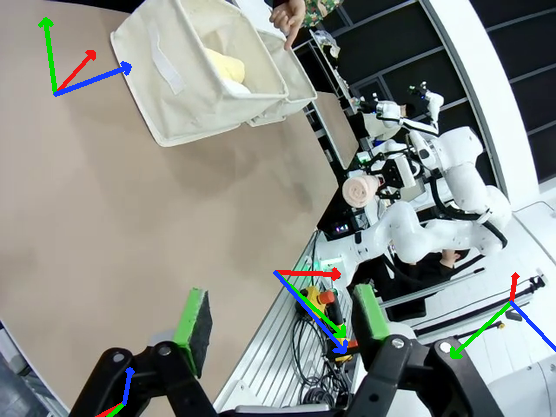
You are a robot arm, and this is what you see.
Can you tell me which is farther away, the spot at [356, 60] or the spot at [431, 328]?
spot at [356, 60]

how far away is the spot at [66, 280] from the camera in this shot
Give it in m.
0.244

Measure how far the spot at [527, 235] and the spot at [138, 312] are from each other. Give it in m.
4.665

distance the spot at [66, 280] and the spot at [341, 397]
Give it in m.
0.936

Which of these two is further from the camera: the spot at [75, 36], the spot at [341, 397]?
spot at [341, 397]

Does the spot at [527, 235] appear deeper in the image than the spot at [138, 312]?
yes

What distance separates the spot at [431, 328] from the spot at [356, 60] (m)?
4.542

